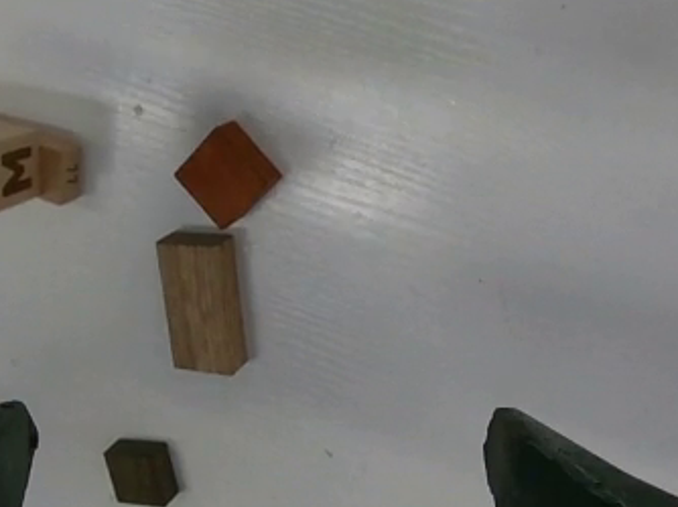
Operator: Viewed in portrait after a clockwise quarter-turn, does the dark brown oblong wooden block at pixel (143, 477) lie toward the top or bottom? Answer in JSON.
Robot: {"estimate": "top"}
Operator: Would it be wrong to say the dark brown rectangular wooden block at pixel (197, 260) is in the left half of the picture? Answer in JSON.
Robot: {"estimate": "no"}
